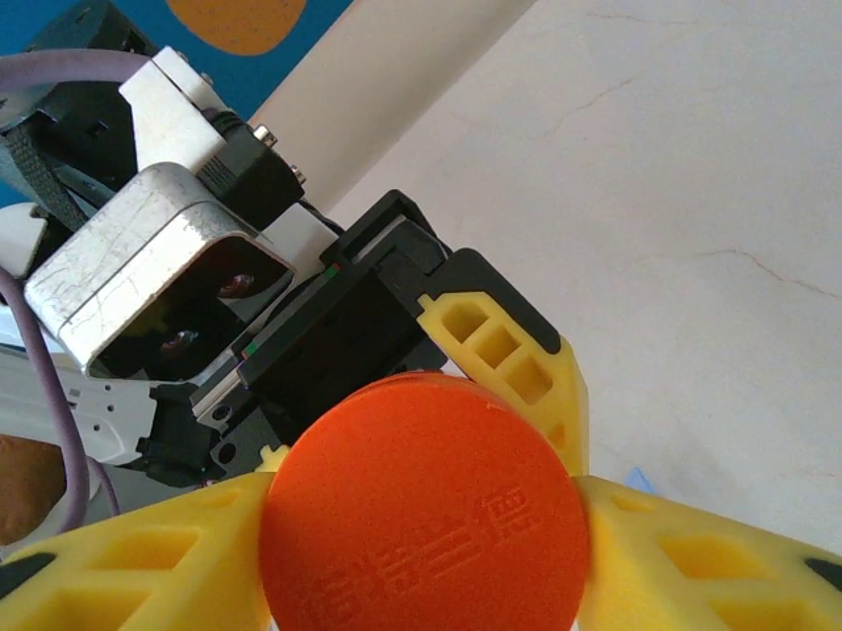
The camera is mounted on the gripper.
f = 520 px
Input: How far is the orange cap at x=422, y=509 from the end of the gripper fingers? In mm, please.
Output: 21 mm
